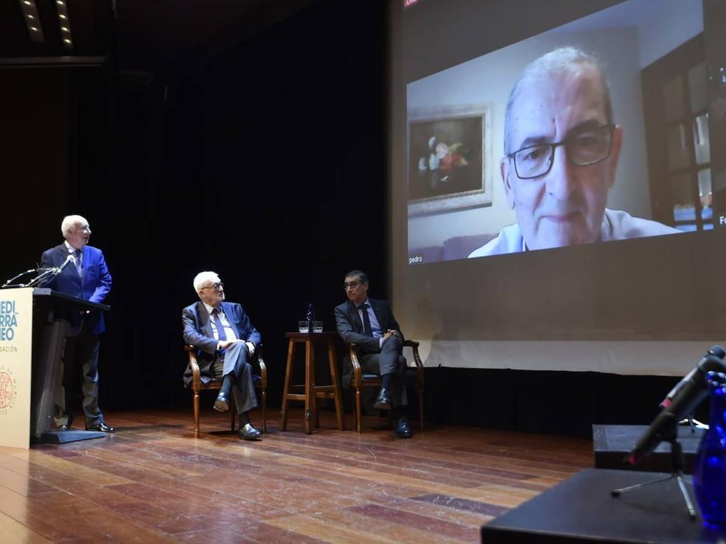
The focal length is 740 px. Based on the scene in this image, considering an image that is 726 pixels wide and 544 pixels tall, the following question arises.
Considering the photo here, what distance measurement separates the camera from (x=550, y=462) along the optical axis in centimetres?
336

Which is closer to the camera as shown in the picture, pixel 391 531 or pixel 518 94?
pixel 391 531

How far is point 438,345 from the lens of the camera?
4988 millimetres

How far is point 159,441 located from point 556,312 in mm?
2413

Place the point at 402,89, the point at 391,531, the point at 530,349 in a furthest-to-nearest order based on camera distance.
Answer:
the point at 402,89, the point at 530,349, the point at 391,531

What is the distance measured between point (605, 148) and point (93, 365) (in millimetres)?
3280

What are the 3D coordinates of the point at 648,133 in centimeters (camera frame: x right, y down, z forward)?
(147, -71, 384)

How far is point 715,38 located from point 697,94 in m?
0.26

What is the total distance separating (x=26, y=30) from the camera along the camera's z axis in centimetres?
644

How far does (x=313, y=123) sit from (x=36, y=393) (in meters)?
3.01

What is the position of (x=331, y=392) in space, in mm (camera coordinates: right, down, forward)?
(-215, 814, 5027)

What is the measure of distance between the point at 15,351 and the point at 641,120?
11.6 feet

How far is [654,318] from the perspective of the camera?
151 inches

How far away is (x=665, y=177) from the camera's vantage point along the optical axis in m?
3.75

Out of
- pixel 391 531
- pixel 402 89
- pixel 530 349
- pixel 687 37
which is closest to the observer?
pixel 391 531

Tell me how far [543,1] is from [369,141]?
1.63 metres

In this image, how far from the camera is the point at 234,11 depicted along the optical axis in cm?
653

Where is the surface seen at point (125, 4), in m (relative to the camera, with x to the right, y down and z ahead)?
(-2.02, -2.27, 6.27)

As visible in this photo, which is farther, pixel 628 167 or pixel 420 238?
pixel 420 238

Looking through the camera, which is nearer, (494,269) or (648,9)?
(648,9)

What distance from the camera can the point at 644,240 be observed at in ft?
12.7

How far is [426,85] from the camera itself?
16.8 ft

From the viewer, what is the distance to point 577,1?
4.22m
